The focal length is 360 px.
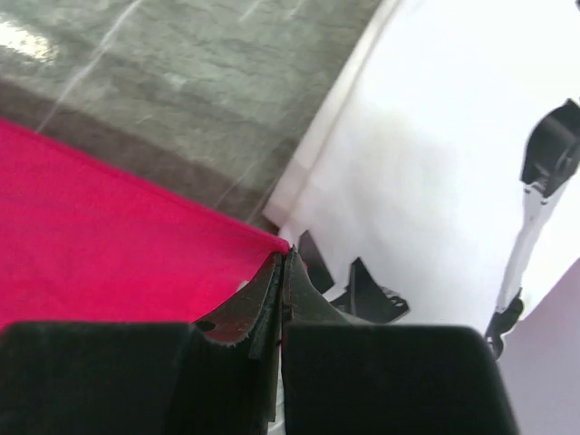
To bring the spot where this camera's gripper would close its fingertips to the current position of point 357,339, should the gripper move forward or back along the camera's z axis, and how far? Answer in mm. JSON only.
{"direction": "back", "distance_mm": 116}

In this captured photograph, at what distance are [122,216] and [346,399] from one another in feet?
0.620

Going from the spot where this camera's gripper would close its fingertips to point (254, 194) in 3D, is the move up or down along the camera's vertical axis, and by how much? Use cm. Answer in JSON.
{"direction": "up", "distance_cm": 3.2}

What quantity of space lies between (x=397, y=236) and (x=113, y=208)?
155mm

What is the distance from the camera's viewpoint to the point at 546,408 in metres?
0.302

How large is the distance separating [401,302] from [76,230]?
0.604 ft

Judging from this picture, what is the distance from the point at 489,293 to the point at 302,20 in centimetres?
20.7

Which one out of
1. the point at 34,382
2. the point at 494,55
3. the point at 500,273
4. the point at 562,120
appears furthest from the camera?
the point at 500,273

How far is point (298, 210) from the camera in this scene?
19.4 cm

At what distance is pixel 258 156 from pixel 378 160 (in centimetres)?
7.2

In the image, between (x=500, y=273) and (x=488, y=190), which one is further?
(x=500, y=273)

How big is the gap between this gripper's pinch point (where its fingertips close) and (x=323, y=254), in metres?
0.051

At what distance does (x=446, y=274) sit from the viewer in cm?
21.6

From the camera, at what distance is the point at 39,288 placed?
0.192 m

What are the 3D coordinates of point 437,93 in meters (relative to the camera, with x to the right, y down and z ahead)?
(0.074, -0.064, 0.187)

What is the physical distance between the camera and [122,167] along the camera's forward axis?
0.190 m

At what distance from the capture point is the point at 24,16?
0.514ft

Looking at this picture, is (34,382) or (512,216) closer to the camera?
(34,382)

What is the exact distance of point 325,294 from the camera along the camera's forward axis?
0.202m

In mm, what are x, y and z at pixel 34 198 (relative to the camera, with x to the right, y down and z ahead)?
(-131, -8, 176)

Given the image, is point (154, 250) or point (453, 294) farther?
point (453, 294)

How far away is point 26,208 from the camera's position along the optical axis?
17.6 cm

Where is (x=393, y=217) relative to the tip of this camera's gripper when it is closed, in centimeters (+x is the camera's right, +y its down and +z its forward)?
(5.9, -1.7, 4.9)

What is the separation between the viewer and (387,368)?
0.103 feet

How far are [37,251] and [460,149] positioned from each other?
0.770ft

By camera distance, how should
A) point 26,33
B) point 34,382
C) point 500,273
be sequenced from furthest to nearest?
point 500,273 → point 26,33 → point 34,382

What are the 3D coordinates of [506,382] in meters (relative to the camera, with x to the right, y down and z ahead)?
(0.195, 0.156, 0.328)
